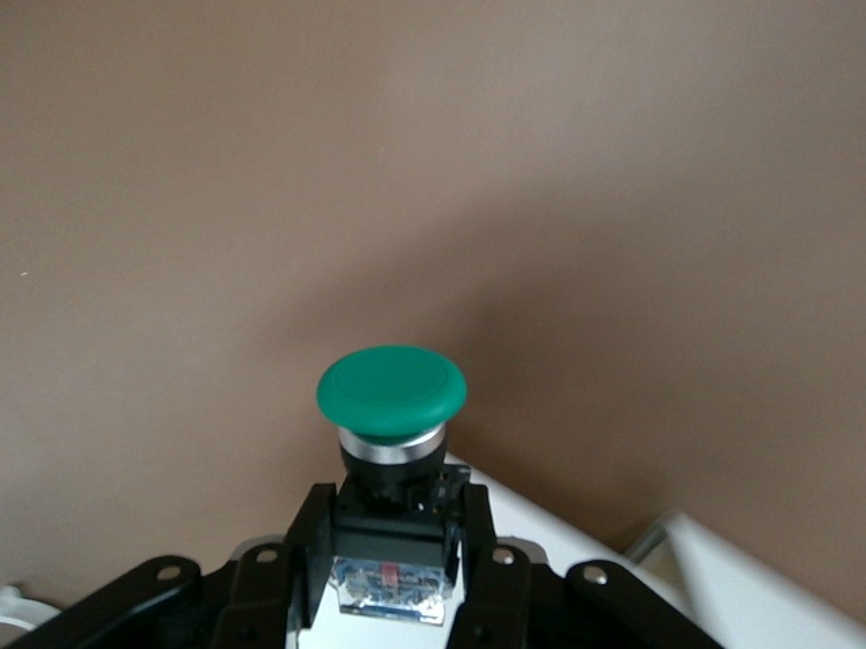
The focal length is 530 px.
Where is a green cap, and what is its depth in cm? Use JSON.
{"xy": [389, 392], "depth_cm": 13.0}
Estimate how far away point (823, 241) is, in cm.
31.6
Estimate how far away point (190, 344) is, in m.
0.422
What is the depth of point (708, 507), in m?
0.382
